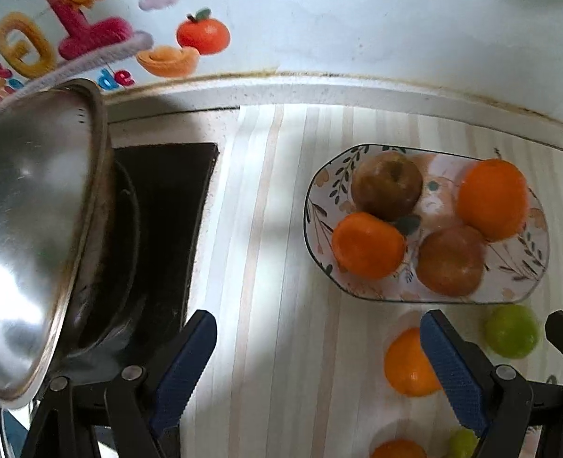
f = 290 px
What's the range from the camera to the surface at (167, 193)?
roughly 32.8 cm

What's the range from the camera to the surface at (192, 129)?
roughly 35.9 cm

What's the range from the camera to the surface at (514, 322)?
roughly 19.3 cm

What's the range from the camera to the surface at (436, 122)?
roughly 31.1 cm

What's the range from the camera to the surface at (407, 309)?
roughly 25.6 cm

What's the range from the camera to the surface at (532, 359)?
roughly 21.1 cm

